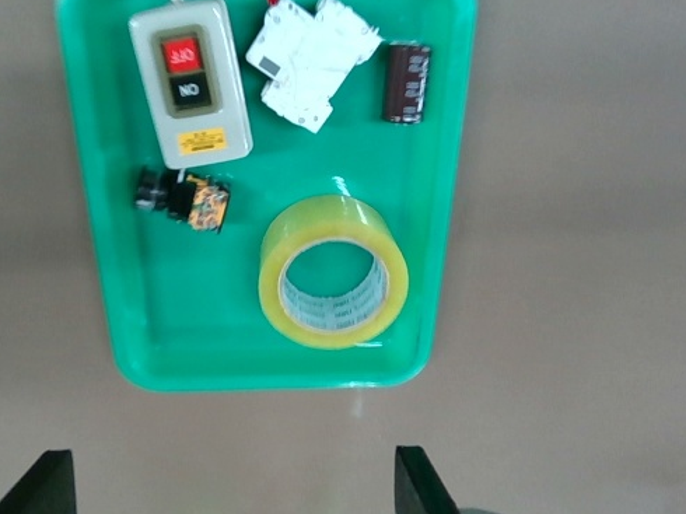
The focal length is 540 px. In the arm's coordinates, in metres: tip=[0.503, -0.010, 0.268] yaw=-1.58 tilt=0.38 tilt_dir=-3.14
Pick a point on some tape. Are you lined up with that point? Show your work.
Tape: pixel (338, 322)
Going straight down, the gripper lands at: (254, 169)
Error right in the picture ~ 0.062 m
Error up in the picture ~ -0.114 m
Picture right, in the arm's axes = (cos(yaw), sin(yaw)) = (cos(-1.58), sin(-1.58)) = (-0.009, -1.000)
Picture up, in the arm's axes = (-sin(yaw), cos(yaw)) = (1.000, -0.009)
Move = error right * picture right + error up * picture up = 0.062 * (-0.009, -1.000) + (-0.114) * (1.000, -0.009) = (-0.115, -0.061) m
Target = tip + move = (0.503, -0.010) + (-0.115, -0.061) = (0.388, -0.071) m
Length of the move = sqrt((-0.115)**2 + (-0.061)**2) = 0.130 m
Lined up (within 0.02 m)? 0.130 >= 0.02, so no
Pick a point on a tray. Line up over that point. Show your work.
Tray: pixel (191, 329)
Going straight down, the gripper lands at: (254, 169)
Error right in the picture ~ -0.060 m
Error up in the picture ~ -0.143 m
Picture right, in the arm's axes = (cos(yaw), sin(yaw)) = (cos(-1.58), sin(-1.58)) = (-0.009, -1.000)
Picture up, in the arm's axes = (-sin(yaw), cos(yaw)) = (1.000, -0.009)
Move = error right * picture right + error up * picture up = -0.060 * (-0.009, -1.000) + (-0.143) * (1.000, -0.009) = (-0.142, 0.061) m
Target = tip + move = (0.503, -0.010) + (-0.142, 0.061) = (0.361, 0.051) m
Length of the move = sqrt((-0.142)**2 + 0.061**2) = 0.155 m
Already lined up (within 0.02 m)? 0.155 >= 0.02, so no
